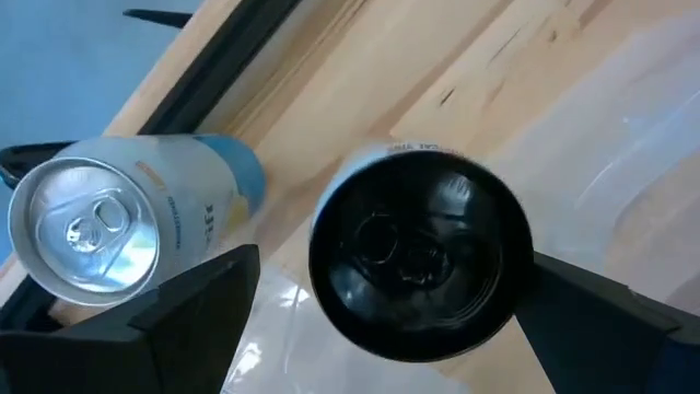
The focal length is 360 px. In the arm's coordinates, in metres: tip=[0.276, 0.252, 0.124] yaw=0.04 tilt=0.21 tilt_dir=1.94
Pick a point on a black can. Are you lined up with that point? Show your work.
Black can: at (419, 254)
Going straight down, the gripper lands at: (385, 261)
Offset right in the picture ≈ 0.008 m
Offset up in the picture ≈ 0.007 m
Picture right, in the arm's axes = (cos(yaw), sin(yaw)) = (cos(0.04), sin(0.04)) = (0.999, 0.040)
Picture up, in the arm's axes = (-sin(yaw), cos(yaw)) = (-0.040, 0.999)
Move = offset right × picture right + offset up × picture up = 0.008 × (0.999, 0.040) + 0.007 × (-0.040, 0.999) = (0.008, 0.007) m
Goal = tip + move = (0.276, 0.252) + (0.008, 0.007) = (0.284, 0.259) m
Length of the move = √(0.008² + 0.007²) = 0.011 m
Lined up (within 0.02 m)? 0.011 < 0.02, so yes
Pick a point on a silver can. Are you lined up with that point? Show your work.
Silver can: at (98, 223)
Going straight down, the gripper lands at: (385, 261)
Offset right in the picture ≈ -0.098 m
Offset up in the picture ≈ 0.010 m
Picture right, in the arm's axes = (cos(yaw), sin(yaw)) = (cos(0.04), sin(0.04)) = (0.999, 0.040)
Picture up, in the arm's axes = (-sin(yaw), cos(yaw)) = (-0.040, 0.999)
Move = offset right × picture right + offset up × picture up = -0.098 × (0.999, 0.040) + 0.010 × (-0.040, 0.999) = (-0.098, 0.006) m
Goal = tip + move = (0.276, 0.252) + (-0.098, 0.006) = (0.178, 0.258) m
Length of the move = √((-0.098)² + 0.006²) = 0.098 m
Lined up (within 0.02 m)? 0.098 ≥ 0.02, so no
